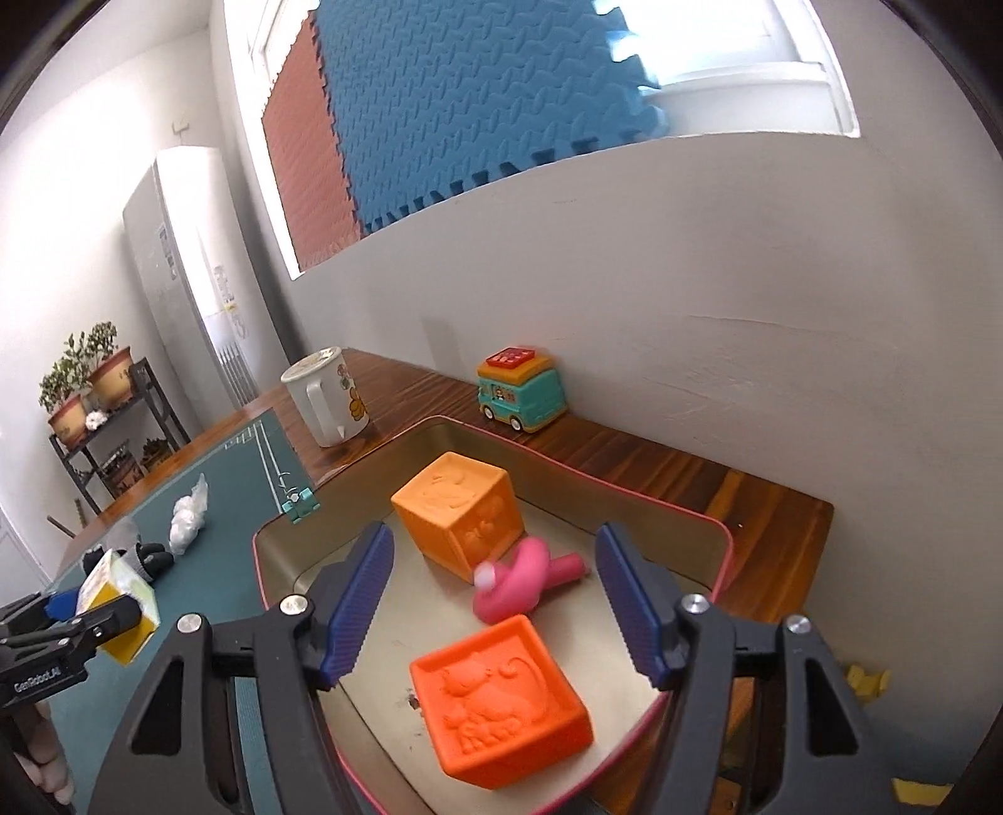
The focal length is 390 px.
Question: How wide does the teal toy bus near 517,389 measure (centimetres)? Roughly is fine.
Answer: 8 cm

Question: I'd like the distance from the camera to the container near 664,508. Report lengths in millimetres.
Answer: 157 mm

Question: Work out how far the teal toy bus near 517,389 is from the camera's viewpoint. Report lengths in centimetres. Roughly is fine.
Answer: 33 cm

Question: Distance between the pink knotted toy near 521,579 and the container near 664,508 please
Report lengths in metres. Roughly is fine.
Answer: 0.07 m

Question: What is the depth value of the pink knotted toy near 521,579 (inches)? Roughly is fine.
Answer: 7 in

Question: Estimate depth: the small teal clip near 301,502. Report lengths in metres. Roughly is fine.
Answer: 0.24 m

